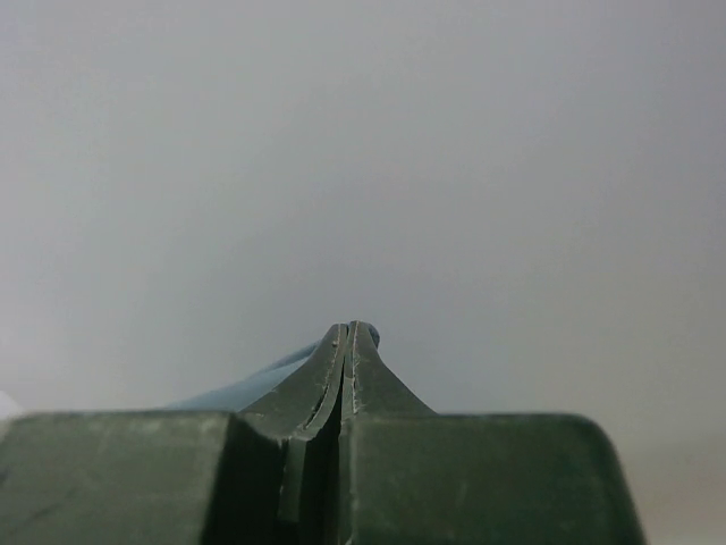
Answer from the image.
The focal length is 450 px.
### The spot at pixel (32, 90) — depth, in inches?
About 16.7 inches.

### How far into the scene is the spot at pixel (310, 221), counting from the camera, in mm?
Depth: 444 millimetres.

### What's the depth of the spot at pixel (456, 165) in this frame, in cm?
38.2 centimetres or so.

